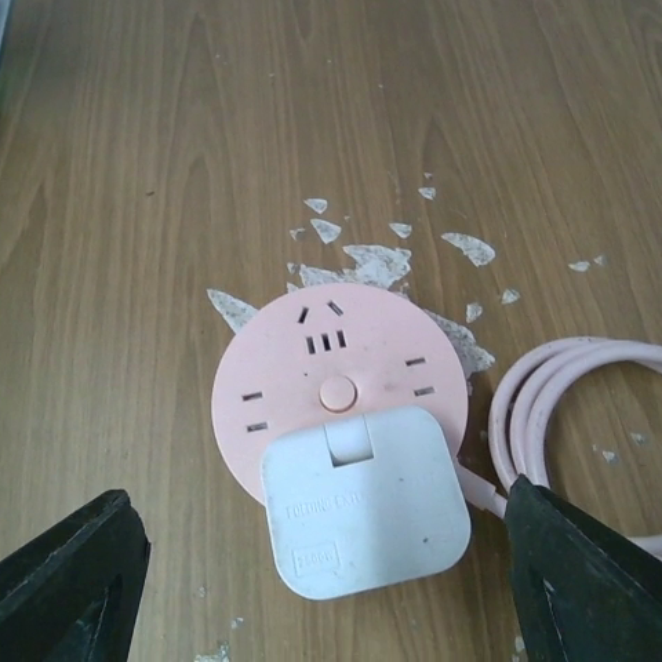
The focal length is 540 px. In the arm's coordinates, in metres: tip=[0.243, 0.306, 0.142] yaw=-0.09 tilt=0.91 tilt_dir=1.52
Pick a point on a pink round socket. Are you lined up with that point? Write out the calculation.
Pink round socket: pixel (326, 338)
Spot straight below the gripper: (341, 552)
Gap right in the picture ≈ -0.005 m
Gap up in the picture ≈ 0.083 m
Picture right, in the arm's axes = (cos(yaw), sin(yaw)) = (cos(-0.09), sin(-0.09)) = (0.996, -0.090)
Picture up, in the arm's axes = (-sin(yaw), cos(yaw)) = (0.090, 0.996)
Move = gap right * picture right + gap up * picture up = -0.005 * (0.996, -0.090) + 0.083 * (0.090, 0.996) = (0.002, 0.083) m
Goal = tip + move = (0.243, 0.306) + (0.002, 0.083) = (0.245, 0.389) m
Length of the move = sqrt(0.002^2 + 0.083^2) = 0.083 m
Lined up (within 0.02 m)? 0.083 >= 0.02, so no
